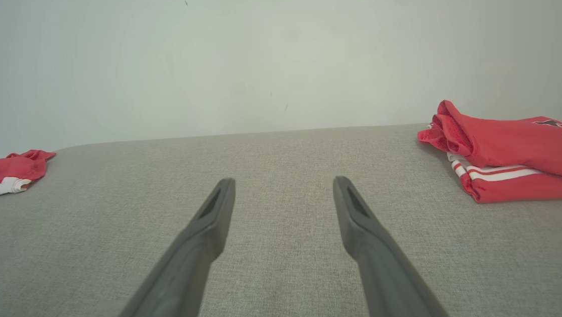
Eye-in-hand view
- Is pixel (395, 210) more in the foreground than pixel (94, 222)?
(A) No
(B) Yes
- (B) Yes
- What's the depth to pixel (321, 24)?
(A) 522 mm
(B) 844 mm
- (A) 522 mm
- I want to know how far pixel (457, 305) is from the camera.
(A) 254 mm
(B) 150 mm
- (B) 150 mm
